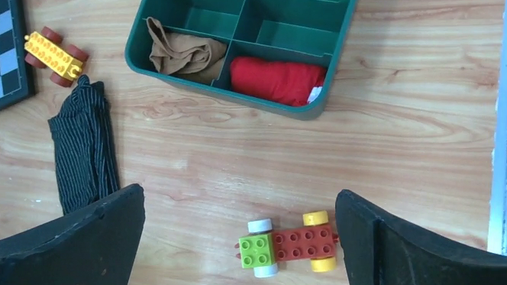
Q: Tell me how far into the scene the tray at pixel <275, 13> sits, measured from the camera. Give it in inches. Format: JSON
A: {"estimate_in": 15.5}
Q: Is the pointing axis of your fingers within 2 inches of the tray at pixel <275, 13>? Format: JSON
A: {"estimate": false}
